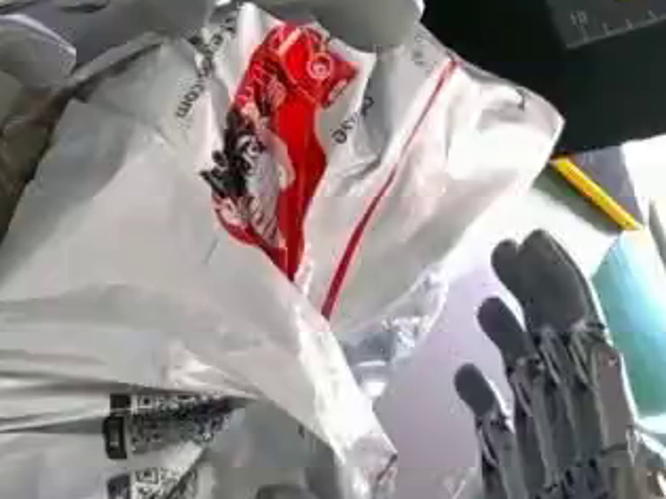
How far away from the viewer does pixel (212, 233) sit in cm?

26.3 cm

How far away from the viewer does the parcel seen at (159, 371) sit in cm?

24.3 cm

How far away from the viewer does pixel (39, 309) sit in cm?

24.0 cm

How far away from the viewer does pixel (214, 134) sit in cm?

27.4 cm

